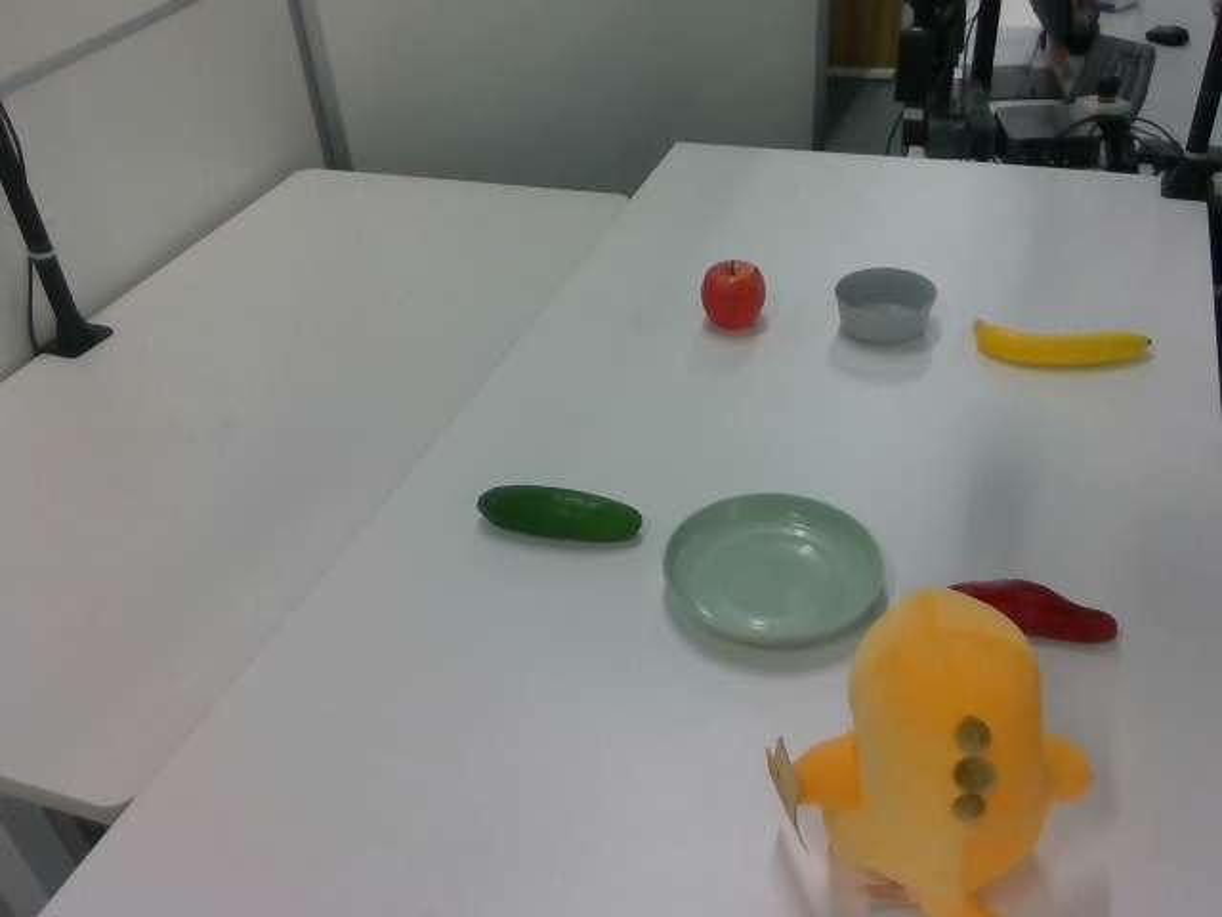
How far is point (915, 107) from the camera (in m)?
0.995
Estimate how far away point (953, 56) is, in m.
1.046
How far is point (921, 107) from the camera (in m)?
0.993
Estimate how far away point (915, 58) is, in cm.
96.3
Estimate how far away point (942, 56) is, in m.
0.986
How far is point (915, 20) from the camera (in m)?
0.974
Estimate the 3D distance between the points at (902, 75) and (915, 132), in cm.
5.7
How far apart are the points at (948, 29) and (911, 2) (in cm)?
4.2
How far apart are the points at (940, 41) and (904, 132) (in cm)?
7.9
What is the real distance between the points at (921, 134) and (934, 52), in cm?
6.8
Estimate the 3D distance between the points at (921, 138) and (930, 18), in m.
0.099
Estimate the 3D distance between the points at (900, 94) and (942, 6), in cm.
7.6
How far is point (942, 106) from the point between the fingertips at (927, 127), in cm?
4.3
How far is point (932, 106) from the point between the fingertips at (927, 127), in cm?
4.3
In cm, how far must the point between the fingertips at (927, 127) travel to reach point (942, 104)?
4.4
